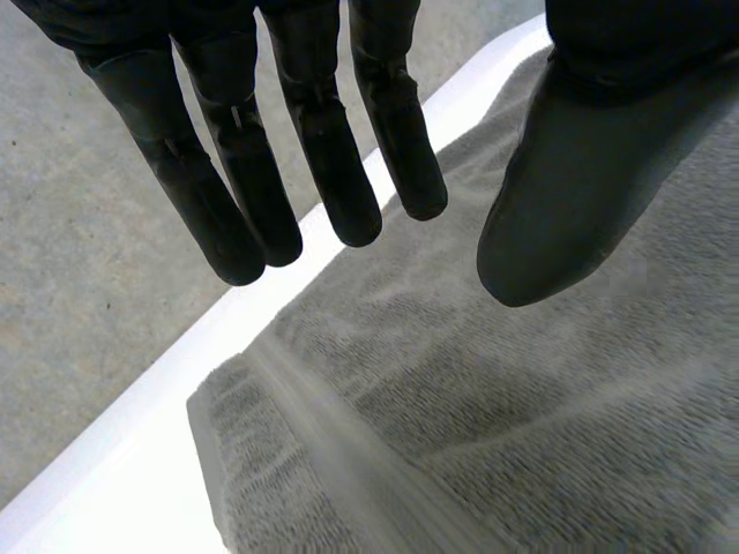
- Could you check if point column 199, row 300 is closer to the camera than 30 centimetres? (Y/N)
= N
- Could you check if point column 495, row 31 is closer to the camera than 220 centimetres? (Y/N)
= Y
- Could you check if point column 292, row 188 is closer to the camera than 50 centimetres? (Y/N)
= N
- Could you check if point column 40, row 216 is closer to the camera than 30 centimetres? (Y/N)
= N
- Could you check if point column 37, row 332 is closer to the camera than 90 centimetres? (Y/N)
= Y
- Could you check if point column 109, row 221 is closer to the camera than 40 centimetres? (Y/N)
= N
